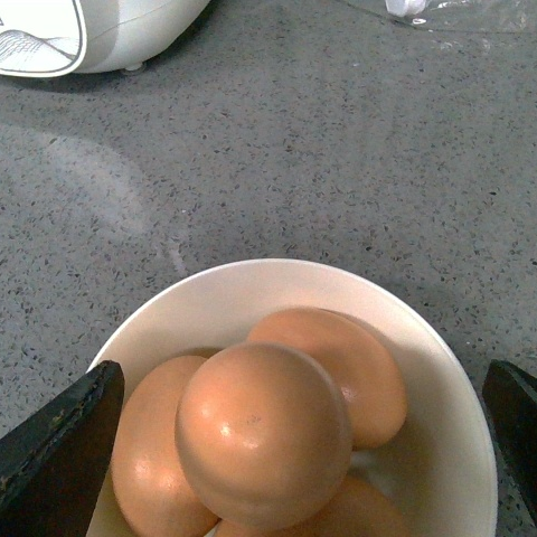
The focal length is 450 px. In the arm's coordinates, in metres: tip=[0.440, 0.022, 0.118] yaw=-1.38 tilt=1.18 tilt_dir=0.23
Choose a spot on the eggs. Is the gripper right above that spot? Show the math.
Eggs: pixel (264, 434)
Spot straight below the gripper: (294, 374)
Offset right in the picture ≈ -0.006 m
Offset up in the picture ≈ -0.016 m
Picture right, in the arm's axes = (cos(yaw), sin(yaw)) = (cos(-1.38), sin(-1.38)) = (0.190, -0.982)
Picture up, in the arm's axes = (-sin(yaw), cos(yaw)) = (0.982, 0.190)
Move = offset right × picture right + offset up × picture up = -0.006 × (0.190, -0.982) + (-0.016) × (0.982, 0.190) = (-0.017, 0.003) m
New position = tip + move = (0.440, 0.022) + (-0.017, 0.003) = (0.423, 0.025) m
Distance to move = √((-0.017)² + 0.003²) = 0.017 m
Lined up (within 0.02 m)? 0.017 < 0.02, so yes
